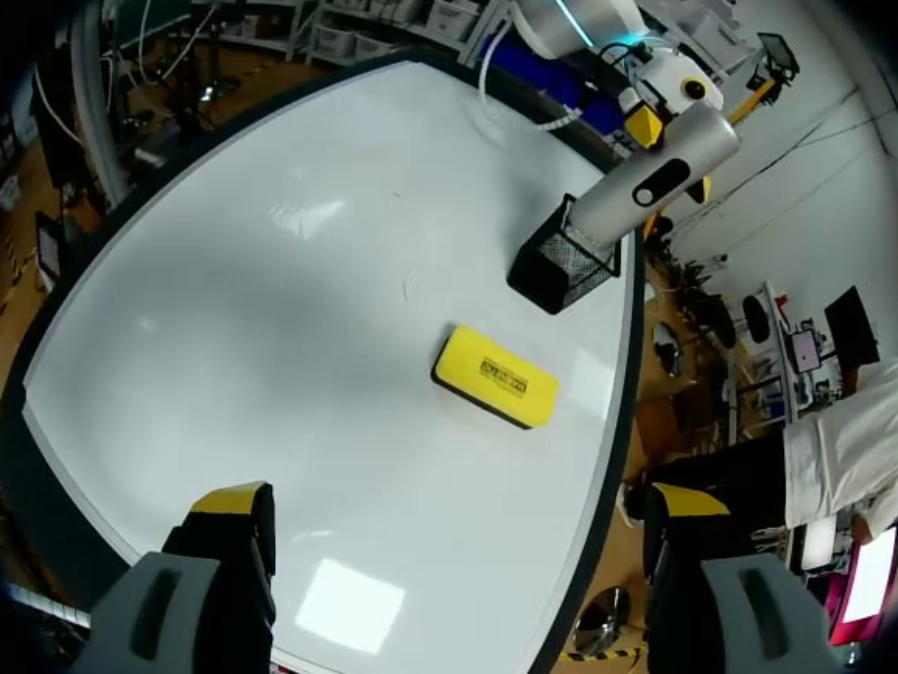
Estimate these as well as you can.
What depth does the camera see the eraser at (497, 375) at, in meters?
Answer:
About 0.274 meters.
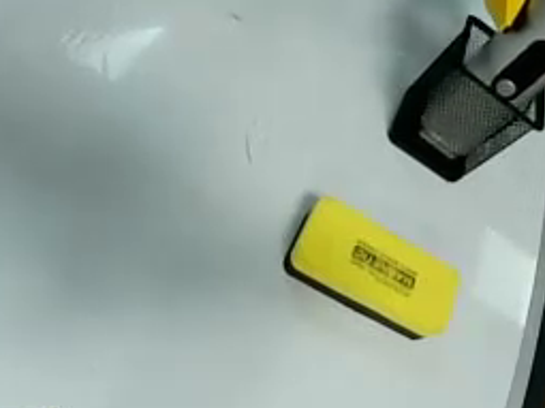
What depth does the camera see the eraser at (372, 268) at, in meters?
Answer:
About 0.273 meters.
